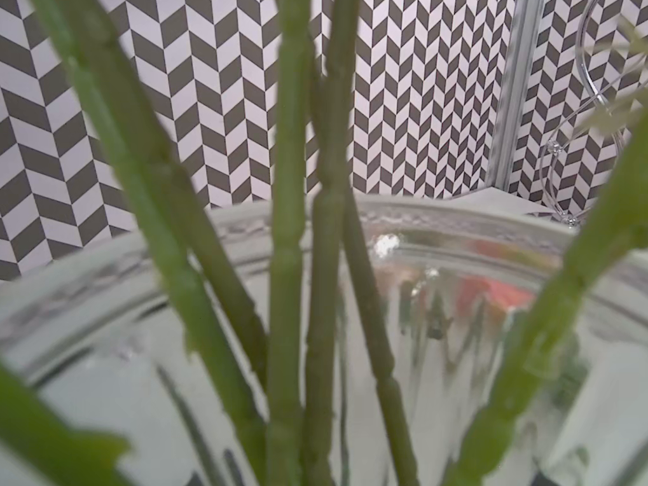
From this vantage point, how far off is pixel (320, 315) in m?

0.070 metres

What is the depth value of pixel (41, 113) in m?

0.359 metres

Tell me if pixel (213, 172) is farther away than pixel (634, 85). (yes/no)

no

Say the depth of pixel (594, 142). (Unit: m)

0.688 metres

